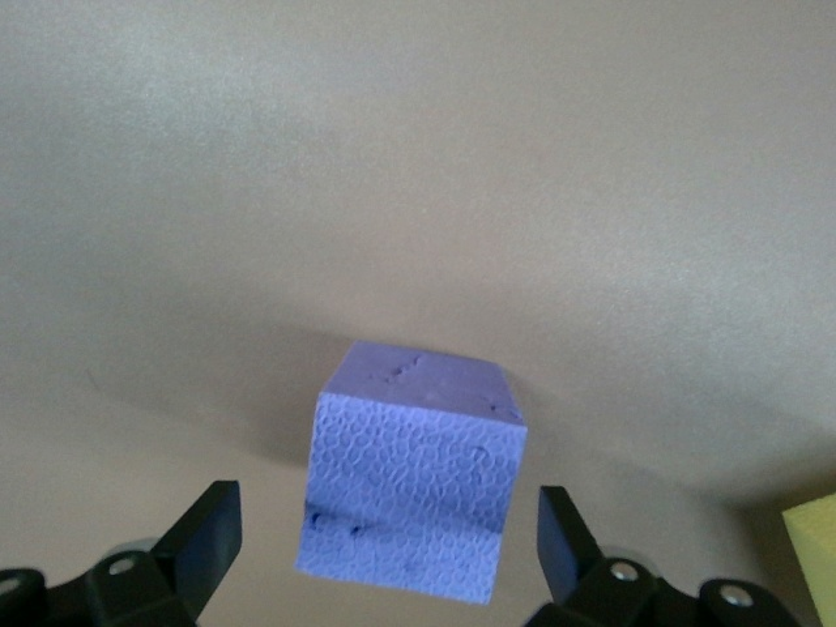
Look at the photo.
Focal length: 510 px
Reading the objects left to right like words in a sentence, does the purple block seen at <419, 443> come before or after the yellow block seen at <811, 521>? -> before
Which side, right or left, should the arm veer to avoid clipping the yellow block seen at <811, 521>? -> left
